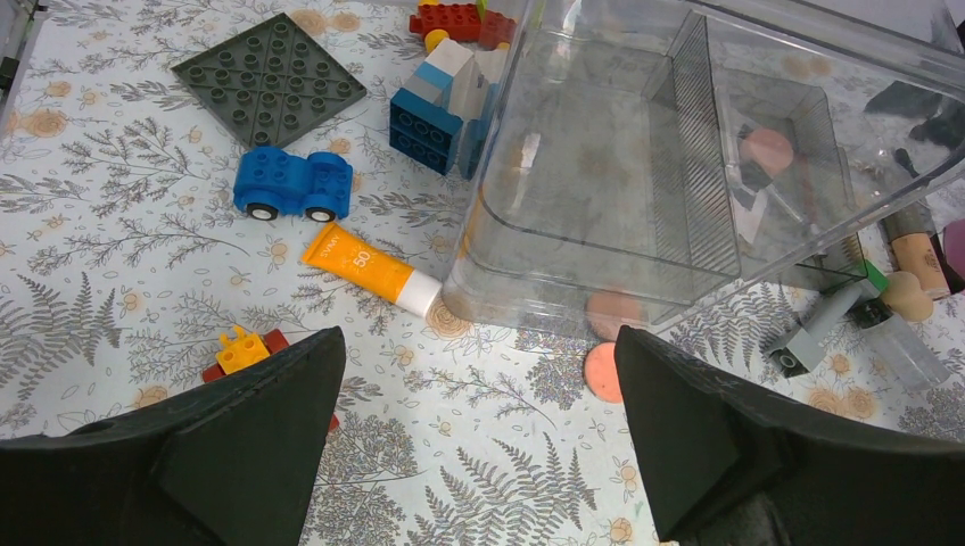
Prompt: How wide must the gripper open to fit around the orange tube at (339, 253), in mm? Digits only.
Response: 33

